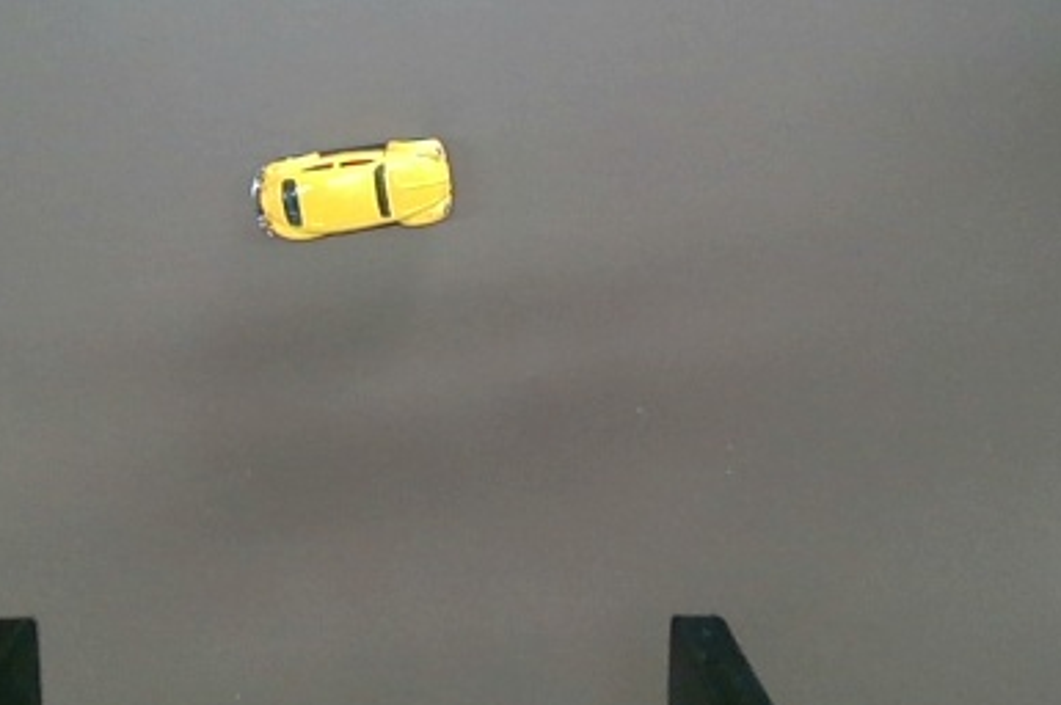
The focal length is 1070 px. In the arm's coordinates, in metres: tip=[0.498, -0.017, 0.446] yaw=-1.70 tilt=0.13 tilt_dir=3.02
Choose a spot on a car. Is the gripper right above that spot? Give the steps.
Car: at (351, 188)
Spot straight below the gripper: (404, 176)
Error right in the image ≈ -0.029 m
Error up in the image ≈ -0.005 m
Image right, in the arm's axes = (cos(yaw), sin(yaw)) = (cos(-1.70), sin(-1.70)) = (-0.129, -0.992)
Image up, in the arm's axes = (-sin(yaw), cos(yaw)) = (0.992, -0.129)
Move = error right * image right + error up * image up = -0.029 * (-0.129, -0.992) + (-0.005) * (0.992, -0.129) = (-0.001, 0.029) m
New position = tip + move = (0.498, -0.017) + (-0.001, 0.029) = (0.497, 0.012) m
Length of the move = sqrt((-0.001)^2 + 0.029^2) = 0.029 m
Lined up (within 0.02 m)? 0.029 >= 0.02, so no
